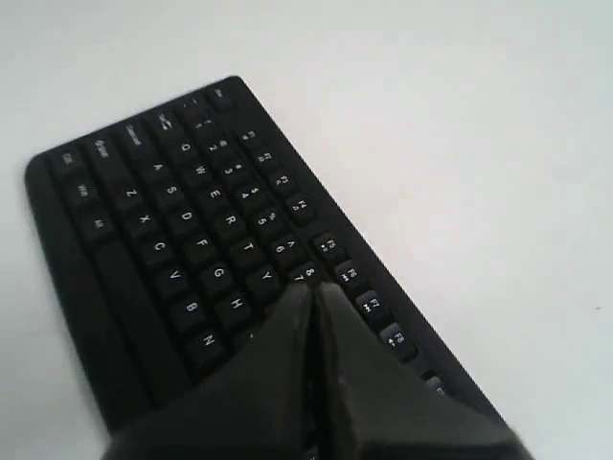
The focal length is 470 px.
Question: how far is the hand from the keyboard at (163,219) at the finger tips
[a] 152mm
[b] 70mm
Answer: a

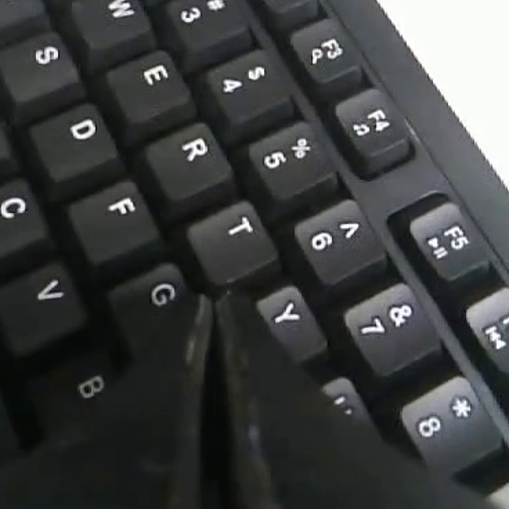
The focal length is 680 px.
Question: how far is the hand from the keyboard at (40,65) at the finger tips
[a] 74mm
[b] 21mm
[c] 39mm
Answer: a

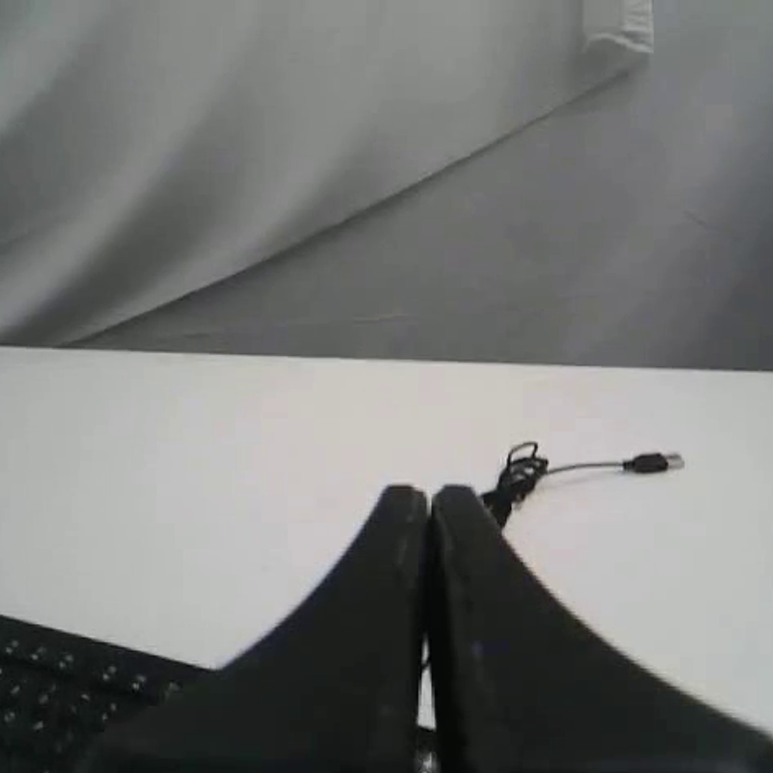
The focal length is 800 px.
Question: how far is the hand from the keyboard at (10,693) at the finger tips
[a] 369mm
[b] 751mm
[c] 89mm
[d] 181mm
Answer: a

